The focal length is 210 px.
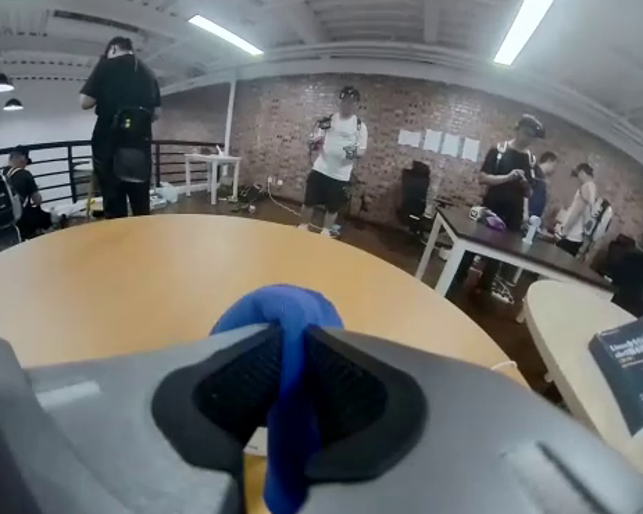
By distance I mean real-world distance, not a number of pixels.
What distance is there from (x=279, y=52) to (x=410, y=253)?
3427 mm

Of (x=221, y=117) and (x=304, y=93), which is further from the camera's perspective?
(x=221, y=117)

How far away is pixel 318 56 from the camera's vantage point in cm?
229.5

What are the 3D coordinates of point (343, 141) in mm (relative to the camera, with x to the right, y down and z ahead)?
(229, -1075, 1775)

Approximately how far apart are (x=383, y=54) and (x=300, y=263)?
316.1cm

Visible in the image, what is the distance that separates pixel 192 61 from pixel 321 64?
2730 mm

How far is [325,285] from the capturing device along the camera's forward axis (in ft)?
1.249

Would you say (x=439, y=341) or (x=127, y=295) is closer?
(x=127, y=295)

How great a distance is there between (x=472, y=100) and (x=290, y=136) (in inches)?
110.88

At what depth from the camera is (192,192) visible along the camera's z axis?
3.321 metres

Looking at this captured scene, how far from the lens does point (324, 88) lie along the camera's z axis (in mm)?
2642

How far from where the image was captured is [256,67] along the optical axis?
9.058 feet

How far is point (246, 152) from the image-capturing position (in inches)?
139.16

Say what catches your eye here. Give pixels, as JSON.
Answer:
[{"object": "cloth", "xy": [278, 306]}]

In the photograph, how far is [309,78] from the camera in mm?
2640

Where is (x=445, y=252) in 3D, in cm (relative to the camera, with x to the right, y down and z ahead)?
(154.1, -2.8, 246.9)

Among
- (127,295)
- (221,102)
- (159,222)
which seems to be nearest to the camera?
(127,295)

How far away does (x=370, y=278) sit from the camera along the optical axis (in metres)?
0.434
